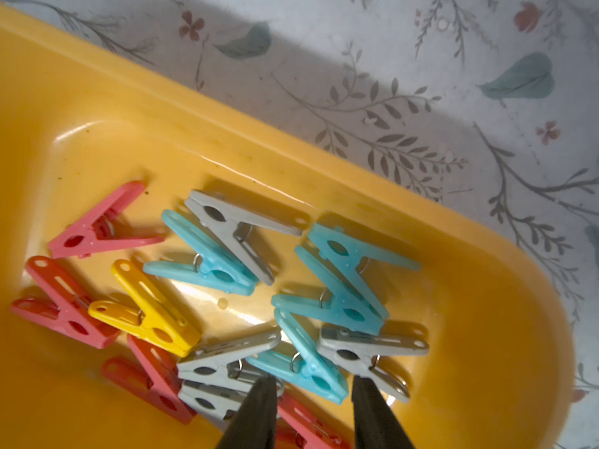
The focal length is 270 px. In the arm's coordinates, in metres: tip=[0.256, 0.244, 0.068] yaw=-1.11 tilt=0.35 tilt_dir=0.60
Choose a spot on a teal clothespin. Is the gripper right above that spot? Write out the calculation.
Teal clothespin: at (306, 368)
Going straight down, the gripper lands at: (319, 333)
Offset right in the image ~ -0.007 m
Offset up in the image ~ -0.018 m
Image right, in the arm's axes = (cos(yaw), sin(yaw)) = (cos(-1.11), sin(-1.11)) = (0.445, -0.896)
Image up, in the arm's axes = (-sin(yaw), cos(yaw)) = (0.896, 0.445)
Move = offset right * image right + offset up * image up = -0.007 * (0.445, -0.896) + (-0.018) * (0.896, 0.445) = (-0.019, -0.002) m
Goal = tip + move = (0.256, 0.244) + (-0.019, -0.002) = (0.237, 0.242) m
Length of the move = sqrt((-0.019)**2 + (-0.002)**2) = 0.019 m
Lined up (within 0.02 m)? 0.019 < 0.02, so yes
